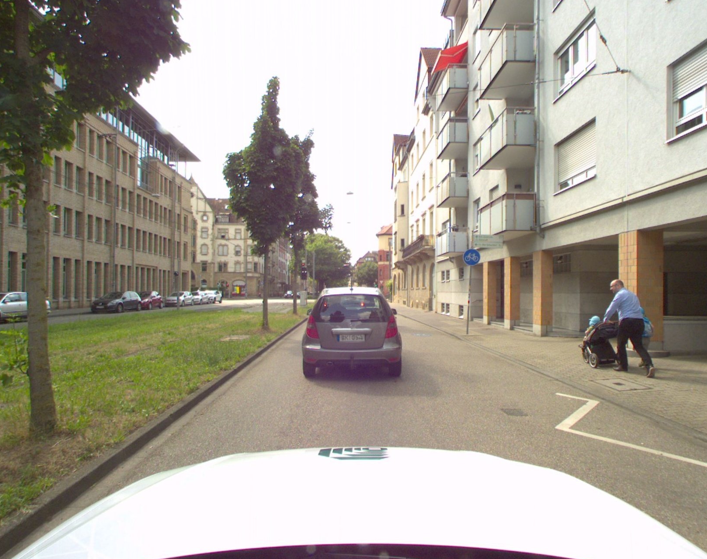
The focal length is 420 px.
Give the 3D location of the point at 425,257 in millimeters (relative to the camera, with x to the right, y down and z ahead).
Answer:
(5543, -1610, 33011)

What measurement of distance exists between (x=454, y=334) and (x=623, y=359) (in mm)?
7387

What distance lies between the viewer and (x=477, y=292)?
71.0ft

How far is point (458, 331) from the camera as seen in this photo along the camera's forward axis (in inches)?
628

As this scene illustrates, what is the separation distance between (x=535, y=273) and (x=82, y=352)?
44.0 feet

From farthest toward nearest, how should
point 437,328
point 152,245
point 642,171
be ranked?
point 152,245 → point 437,328 → point 642,171

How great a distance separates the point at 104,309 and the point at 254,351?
2215 centimetres

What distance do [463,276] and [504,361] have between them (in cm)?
1480

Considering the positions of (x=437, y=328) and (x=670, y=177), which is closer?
(x=670, y=177)

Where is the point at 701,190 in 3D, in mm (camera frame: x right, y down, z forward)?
(6299, -1588, 7791)

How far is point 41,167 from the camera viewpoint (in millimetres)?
3756

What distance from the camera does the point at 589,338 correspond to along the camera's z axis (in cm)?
873

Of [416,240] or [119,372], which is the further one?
[416,240]

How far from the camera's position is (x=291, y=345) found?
1184 cm

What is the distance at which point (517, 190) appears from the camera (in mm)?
16927

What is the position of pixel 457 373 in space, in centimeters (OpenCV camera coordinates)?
(193, 173, 781)

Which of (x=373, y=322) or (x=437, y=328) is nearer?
(x=373, y=322)

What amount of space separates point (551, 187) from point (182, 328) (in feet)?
45.2

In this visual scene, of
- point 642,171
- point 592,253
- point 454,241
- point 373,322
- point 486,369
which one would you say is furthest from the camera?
point 454,241

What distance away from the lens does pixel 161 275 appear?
45029 mm

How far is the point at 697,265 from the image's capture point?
14093mm

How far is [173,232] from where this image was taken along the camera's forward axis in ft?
157

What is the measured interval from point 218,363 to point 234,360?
2.31ft
